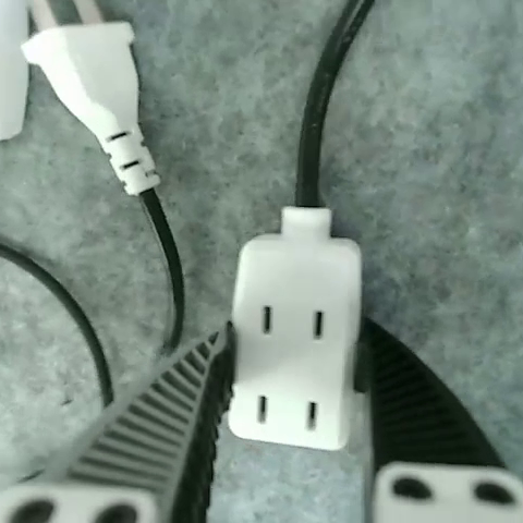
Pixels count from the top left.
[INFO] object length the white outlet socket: 5.5 centimetres
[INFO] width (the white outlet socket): 2.9 centimetres
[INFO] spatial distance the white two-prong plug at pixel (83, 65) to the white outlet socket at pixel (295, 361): 8.0 centimetres
